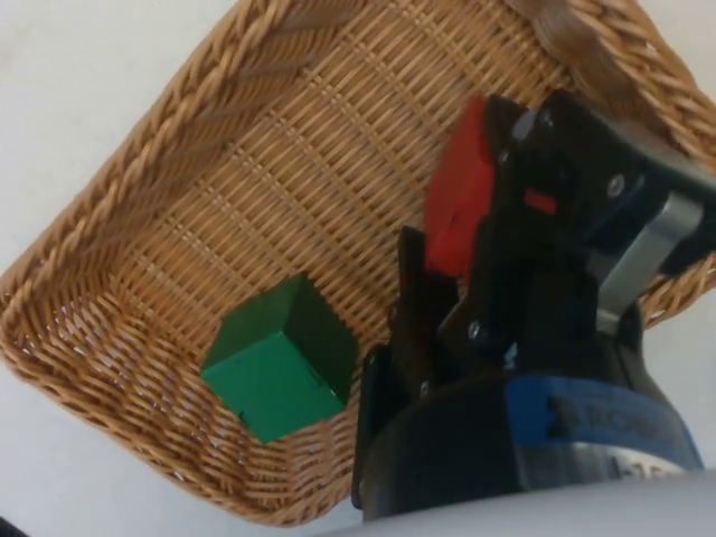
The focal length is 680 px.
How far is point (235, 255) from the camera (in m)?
0.34
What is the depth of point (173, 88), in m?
0.25
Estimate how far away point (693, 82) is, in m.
0.22
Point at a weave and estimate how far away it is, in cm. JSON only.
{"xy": [145, 145], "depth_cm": 26.3}
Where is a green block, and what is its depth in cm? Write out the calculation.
Pixel: (280, 358)
Endpoints: (228, 407), (339, 319)
Apparent size = √((339 − 228)² + (407 − 319)²) = 142 px
True size ≈ 6.8 cm
Depth = focal length × true size ÷ apparent size = 680 × 6.8 ÷ 142 = 32.6 cm
